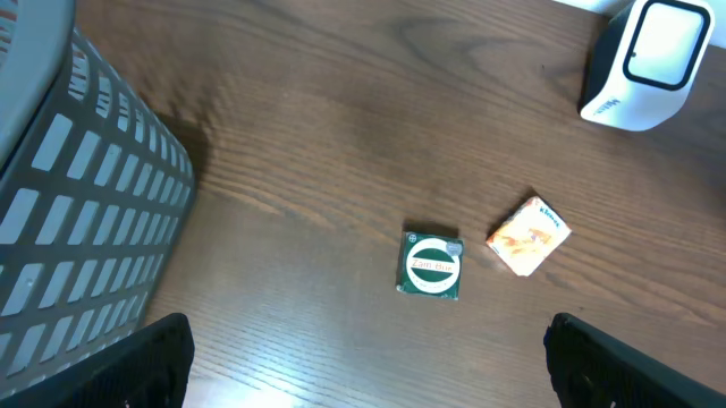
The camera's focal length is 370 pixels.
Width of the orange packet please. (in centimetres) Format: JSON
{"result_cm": 5.6}
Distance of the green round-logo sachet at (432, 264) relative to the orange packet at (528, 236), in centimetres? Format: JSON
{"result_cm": 10.8}
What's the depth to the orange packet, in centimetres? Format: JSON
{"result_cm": 39.3}
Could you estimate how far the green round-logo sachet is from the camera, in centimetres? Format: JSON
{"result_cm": 38.4}
